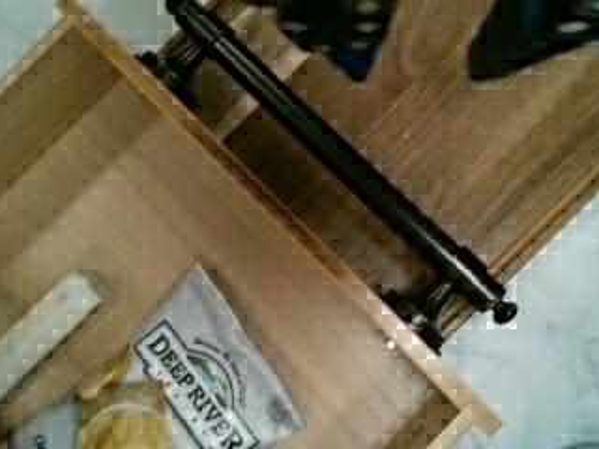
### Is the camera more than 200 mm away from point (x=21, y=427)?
Yes

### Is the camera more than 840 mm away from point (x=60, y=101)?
No

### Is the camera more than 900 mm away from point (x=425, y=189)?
No

